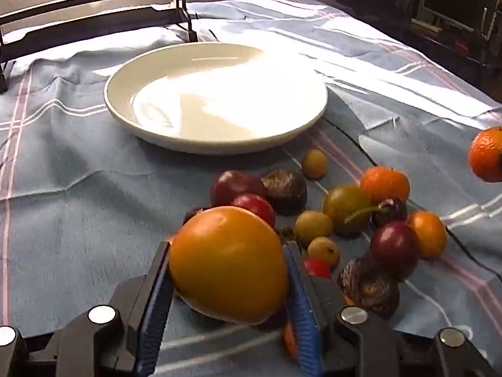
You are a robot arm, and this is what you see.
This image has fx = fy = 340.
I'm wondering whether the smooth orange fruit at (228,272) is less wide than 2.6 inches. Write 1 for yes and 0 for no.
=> 1
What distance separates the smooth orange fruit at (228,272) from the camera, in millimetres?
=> Estimated at 93 millimetres.
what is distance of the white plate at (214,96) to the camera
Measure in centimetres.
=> The white plate at (214,96) sits about 40.2 centimetres away.
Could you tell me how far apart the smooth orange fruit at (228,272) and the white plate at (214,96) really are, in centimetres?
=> 33.1 centimetres or so.
